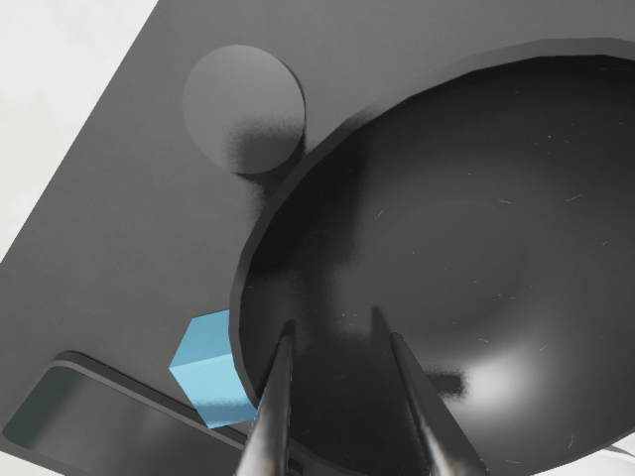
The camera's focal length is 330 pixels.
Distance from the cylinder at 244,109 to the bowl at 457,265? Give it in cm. approximately 10.1 centimetres
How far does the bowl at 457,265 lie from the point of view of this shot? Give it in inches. approximately 5.2 inches
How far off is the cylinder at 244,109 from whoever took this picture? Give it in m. approximately 0.079 metres
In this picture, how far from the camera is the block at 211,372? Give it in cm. approximately 11.9 centimetres
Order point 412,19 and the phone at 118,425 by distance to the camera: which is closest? point 412,19
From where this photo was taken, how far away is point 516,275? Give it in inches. approximately 5.3 inches
